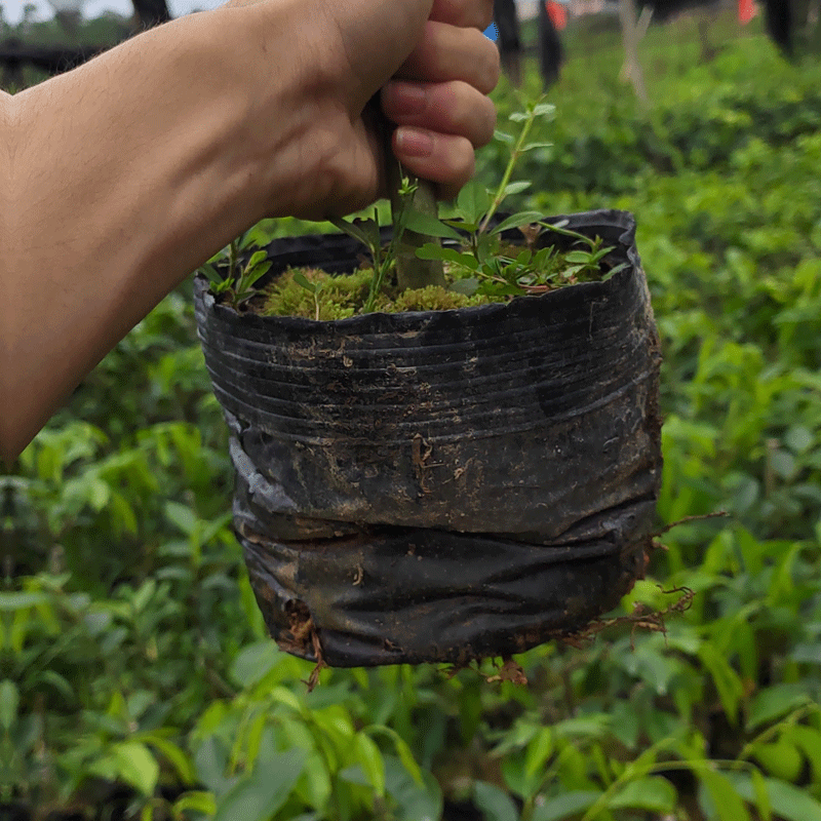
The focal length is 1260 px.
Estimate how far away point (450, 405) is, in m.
0.40
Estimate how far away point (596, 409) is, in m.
0.42
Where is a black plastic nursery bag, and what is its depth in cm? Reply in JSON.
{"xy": [442, 461], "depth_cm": 40.7}
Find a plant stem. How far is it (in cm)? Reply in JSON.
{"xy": [411, 238], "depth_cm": 46.4}
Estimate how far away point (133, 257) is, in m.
0.40
